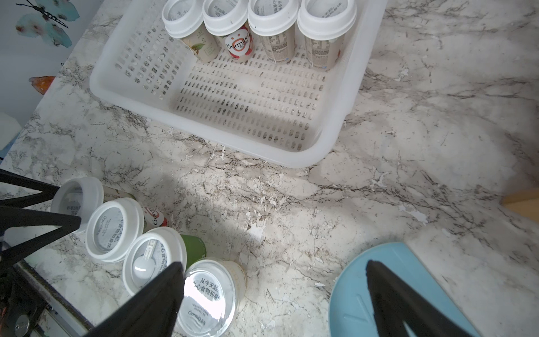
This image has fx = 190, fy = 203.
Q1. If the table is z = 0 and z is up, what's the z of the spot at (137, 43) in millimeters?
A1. about 93 mm

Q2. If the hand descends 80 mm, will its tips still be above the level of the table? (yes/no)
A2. yes

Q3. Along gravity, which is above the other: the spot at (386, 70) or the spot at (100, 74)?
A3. the spot at (100, 74)

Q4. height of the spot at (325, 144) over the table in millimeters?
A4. about 102 mm

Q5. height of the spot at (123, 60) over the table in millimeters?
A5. about 98 mm

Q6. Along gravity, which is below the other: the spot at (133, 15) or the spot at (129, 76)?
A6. the spot at (129, 76)

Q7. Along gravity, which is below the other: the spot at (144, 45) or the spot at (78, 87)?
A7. the spot at (78, 87)

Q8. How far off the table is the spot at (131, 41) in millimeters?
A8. about 100 mm

